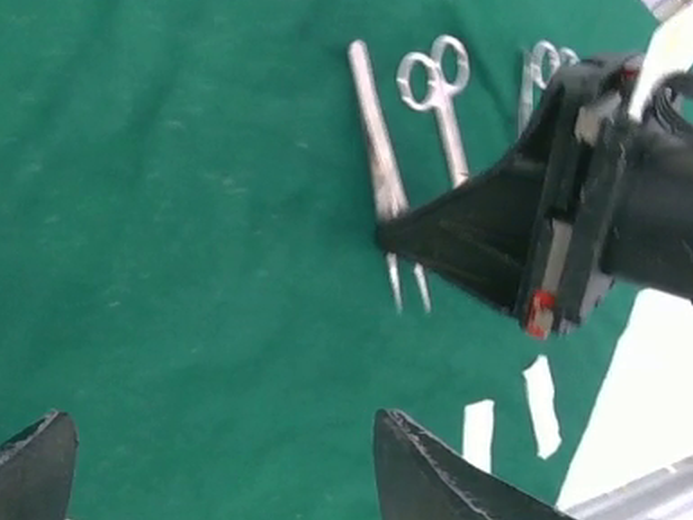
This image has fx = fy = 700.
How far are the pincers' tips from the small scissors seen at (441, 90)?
10.7 inches
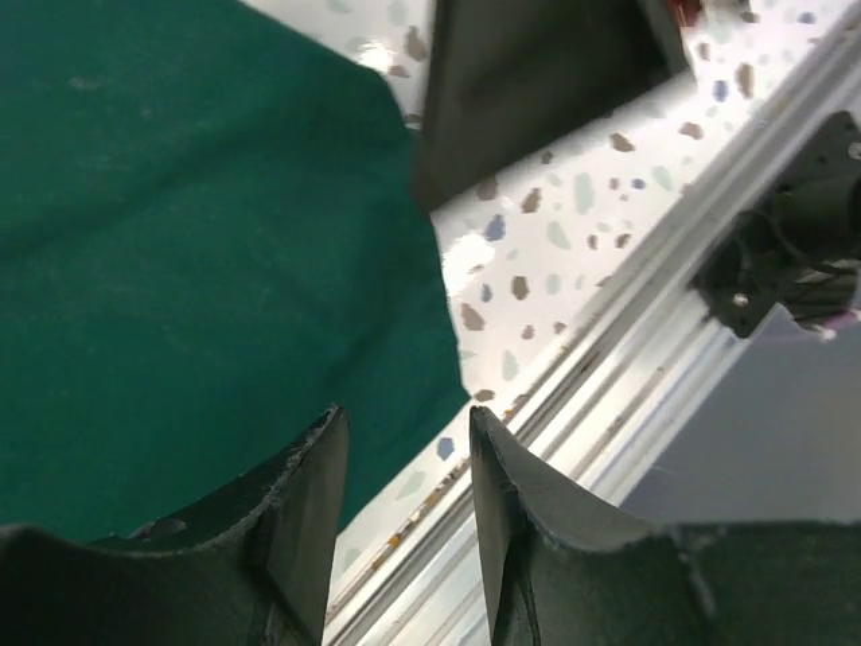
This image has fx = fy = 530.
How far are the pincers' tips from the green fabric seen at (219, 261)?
5.2 inches
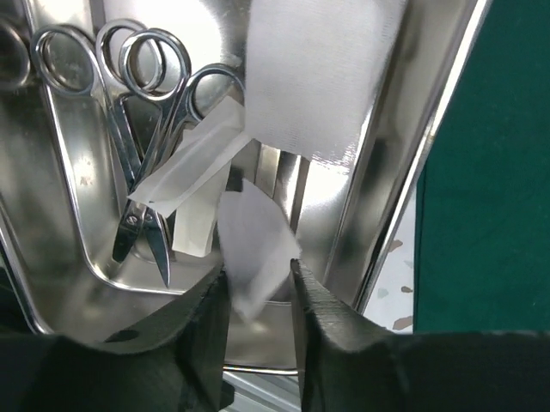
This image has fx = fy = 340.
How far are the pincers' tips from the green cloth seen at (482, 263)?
5.5 inches
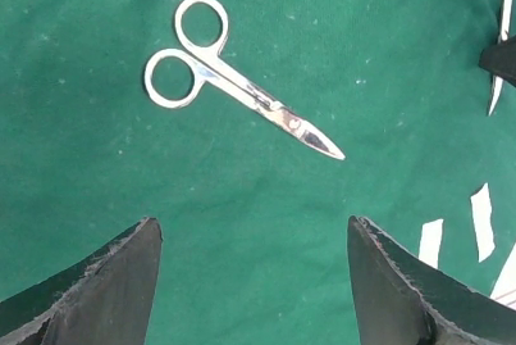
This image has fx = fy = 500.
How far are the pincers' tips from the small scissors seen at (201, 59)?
4.4 inches
